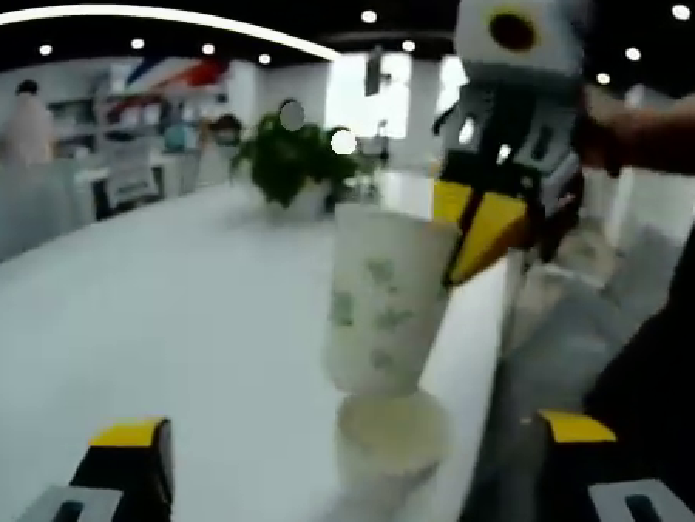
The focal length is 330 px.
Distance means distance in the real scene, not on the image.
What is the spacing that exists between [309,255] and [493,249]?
22.75 inches

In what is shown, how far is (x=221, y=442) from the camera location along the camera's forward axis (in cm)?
26.2

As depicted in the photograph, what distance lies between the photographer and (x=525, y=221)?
13.7cm

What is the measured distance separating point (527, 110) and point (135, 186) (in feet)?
9.859

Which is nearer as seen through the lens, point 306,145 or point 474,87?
point 474,87

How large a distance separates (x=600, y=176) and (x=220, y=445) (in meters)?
5.442

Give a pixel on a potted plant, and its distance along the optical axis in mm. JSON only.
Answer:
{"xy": [295, 167], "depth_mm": 812}

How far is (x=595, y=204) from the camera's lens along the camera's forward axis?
3.891 metres

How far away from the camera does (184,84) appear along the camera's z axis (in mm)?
4536

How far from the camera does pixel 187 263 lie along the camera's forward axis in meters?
0.625

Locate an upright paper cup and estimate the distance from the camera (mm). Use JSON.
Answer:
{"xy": [385, 306], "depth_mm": 141}

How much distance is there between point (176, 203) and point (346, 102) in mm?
5016

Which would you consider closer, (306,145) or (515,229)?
(515,229)

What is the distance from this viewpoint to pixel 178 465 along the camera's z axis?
22.7cm

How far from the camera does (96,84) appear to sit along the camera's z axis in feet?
10.699

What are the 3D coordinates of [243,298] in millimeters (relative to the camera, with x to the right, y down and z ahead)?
(-168, 60, 512)

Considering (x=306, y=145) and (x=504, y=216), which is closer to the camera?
(x=504, y=216)

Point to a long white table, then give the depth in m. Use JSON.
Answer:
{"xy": [125, 318], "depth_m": 0.425}

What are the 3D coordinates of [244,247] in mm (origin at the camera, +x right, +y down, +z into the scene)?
(-231, -31, 718)

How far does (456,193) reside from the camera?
153 mm
